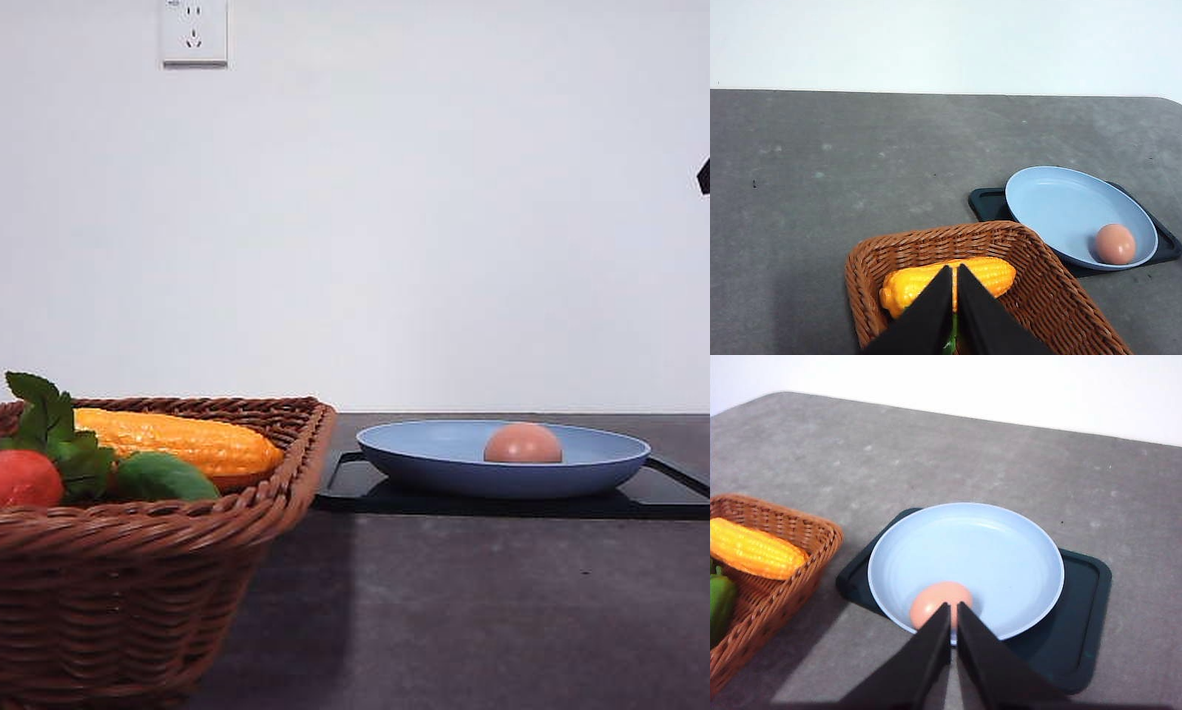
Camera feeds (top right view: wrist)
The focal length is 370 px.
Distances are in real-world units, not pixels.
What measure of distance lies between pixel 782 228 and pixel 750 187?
8.5 cm

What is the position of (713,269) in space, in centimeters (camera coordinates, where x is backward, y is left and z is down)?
(-36.6, 22.4, 8.8)

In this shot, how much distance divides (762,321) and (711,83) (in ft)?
1.630

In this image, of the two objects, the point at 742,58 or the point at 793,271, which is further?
the point at 742,58

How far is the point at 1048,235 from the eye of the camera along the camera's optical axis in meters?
0.480

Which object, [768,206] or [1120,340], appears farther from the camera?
[768,206]

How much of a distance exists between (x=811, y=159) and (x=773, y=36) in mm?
255

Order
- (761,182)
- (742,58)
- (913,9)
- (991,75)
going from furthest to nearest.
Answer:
(991,75)
(913,9)
(742,58)
(761,182)

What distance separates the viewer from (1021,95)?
0.909 metres

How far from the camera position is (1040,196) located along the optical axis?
0.553 m

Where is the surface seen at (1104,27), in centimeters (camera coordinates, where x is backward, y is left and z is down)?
(-87.3, -37.4, -35.3)

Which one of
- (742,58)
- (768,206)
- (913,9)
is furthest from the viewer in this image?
(913,9)

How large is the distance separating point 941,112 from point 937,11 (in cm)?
18.6

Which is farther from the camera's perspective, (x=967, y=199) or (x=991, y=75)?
(x=991, y=75)

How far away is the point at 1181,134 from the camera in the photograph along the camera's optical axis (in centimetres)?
89.0

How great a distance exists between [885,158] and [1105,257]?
1.116 feet

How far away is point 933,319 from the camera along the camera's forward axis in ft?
0.291

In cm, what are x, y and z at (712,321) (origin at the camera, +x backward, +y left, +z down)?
(-32.3, 20.0, 12.2)

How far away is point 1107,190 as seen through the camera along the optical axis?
1.853 feet

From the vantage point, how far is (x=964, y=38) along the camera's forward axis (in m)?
0.767

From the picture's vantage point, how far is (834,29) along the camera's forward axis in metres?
0.673

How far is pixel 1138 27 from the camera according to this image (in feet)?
2.985

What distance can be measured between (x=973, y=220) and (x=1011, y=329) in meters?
0.410
